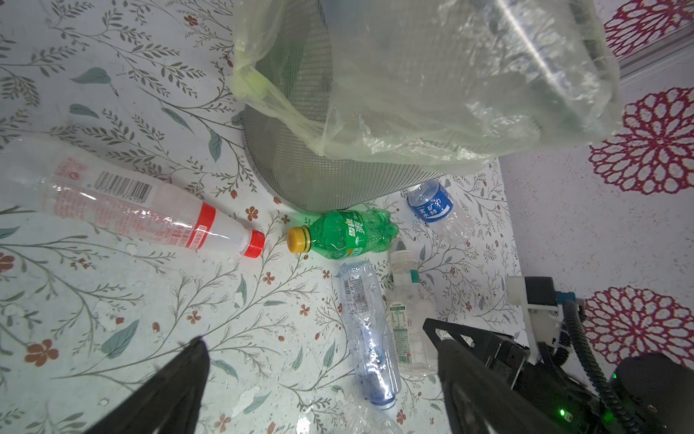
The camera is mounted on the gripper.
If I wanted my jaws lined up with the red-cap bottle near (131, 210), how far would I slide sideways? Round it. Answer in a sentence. With respect to the gripper tips, the lateral displacement of the red-cap bottle near (131, 210) is 0.16 meters left.
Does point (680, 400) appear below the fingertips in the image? Yes.
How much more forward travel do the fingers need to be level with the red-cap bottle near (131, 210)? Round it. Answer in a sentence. The along-axis distance from the fingertips to the red-cap bottle near (131, 210) works out to 0.12 meters.
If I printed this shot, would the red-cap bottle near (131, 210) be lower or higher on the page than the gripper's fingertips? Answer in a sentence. In the shot, the red-cap bottle near (131, 210) appears higher than the gripper's fingertips.
